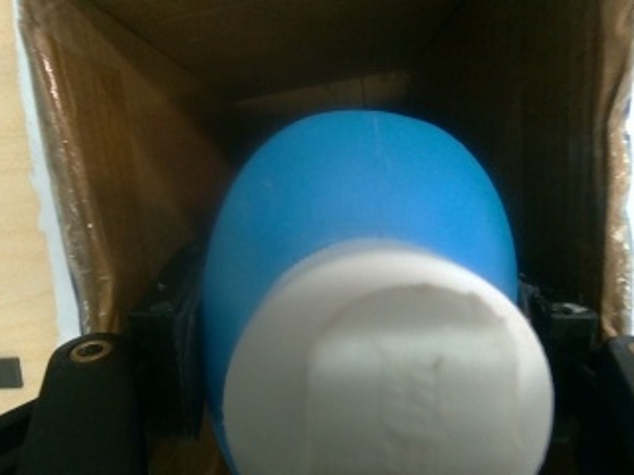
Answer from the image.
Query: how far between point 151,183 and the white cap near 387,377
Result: 8.4 cm
